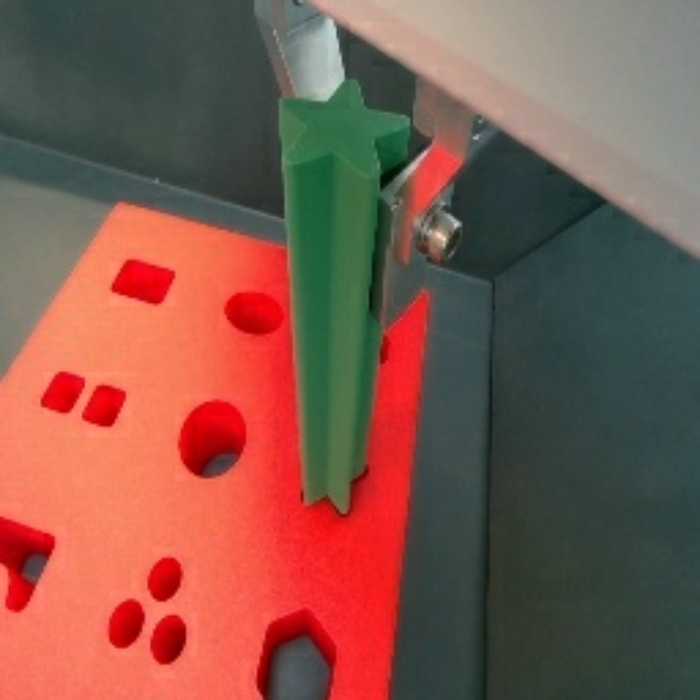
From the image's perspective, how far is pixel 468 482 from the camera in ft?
0.943

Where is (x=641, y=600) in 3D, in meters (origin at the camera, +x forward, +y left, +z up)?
(0.196, -0.139, -0.087)

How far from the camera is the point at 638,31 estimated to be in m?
0.059

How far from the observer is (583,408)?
0.258 m

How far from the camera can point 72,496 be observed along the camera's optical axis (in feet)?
0.690

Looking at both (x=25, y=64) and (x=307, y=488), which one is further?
(x=25, y=64)

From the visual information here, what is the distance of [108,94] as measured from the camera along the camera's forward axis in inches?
14.39

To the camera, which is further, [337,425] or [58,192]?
[58,192]

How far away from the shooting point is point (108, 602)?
0.191m

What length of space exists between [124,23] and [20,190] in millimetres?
148

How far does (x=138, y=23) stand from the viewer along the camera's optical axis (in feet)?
1.092

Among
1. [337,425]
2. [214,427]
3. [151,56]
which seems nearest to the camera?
[337,425]

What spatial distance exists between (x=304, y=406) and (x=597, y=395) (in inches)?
7.53

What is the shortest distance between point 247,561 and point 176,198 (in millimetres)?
277

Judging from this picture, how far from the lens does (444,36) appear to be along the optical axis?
72 mm

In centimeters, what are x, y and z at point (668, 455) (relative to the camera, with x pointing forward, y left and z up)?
(21.4, -16.5, -4.0)

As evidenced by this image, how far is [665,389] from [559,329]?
3.06 inches

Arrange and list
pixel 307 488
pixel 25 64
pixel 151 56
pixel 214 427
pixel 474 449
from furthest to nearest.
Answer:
pixel 25 64 → pixel 151 56 → pixel 474 449 → pixel 214 427 → pixel 307 488

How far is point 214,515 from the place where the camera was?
21.3 cm

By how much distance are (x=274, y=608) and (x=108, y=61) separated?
0.352 meters

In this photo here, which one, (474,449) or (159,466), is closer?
(159,466)

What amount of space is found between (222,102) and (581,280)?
0.295 m

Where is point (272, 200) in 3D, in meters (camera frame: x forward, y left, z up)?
(0.382, 0.063, 0.100)
